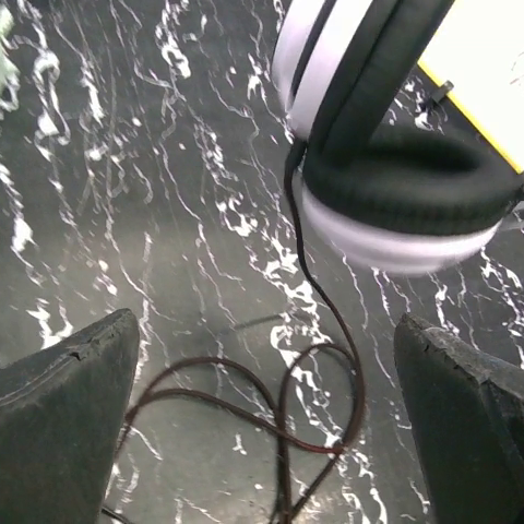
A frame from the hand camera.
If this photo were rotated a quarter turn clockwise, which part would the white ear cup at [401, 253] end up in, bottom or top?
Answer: Bottom
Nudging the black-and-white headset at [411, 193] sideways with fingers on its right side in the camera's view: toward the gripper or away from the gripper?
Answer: Toward the gripper
